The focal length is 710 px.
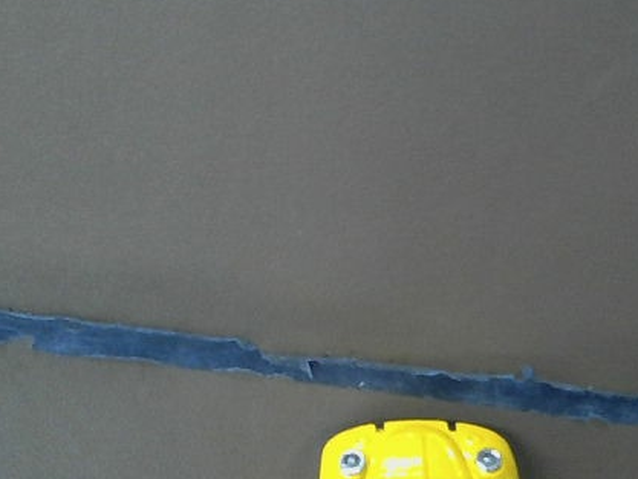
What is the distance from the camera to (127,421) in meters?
0.18

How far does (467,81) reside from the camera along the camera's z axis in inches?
6.40

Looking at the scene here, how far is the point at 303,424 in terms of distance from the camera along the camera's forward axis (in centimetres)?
18.1

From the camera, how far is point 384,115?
0.541 ft

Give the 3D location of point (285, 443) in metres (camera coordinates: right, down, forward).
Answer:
(-0.008, 0.052, 0.182)

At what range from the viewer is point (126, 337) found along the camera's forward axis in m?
0.18

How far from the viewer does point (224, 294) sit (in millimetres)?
175

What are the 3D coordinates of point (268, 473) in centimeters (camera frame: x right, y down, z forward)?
(-1.3, 6.0, 18.4)

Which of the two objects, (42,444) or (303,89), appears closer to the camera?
(303,89)

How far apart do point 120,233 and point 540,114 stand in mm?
103

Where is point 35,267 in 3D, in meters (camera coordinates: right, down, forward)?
(-0.068, 0.007, 0.176)

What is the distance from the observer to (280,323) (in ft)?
0.58

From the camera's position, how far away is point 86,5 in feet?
0.53

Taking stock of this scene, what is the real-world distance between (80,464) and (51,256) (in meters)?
0.05

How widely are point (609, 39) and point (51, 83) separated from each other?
0.421 feet

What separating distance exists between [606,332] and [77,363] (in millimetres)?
132

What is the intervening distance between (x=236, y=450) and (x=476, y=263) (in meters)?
0.08

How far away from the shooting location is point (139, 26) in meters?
0.16

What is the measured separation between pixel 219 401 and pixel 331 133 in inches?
2.86
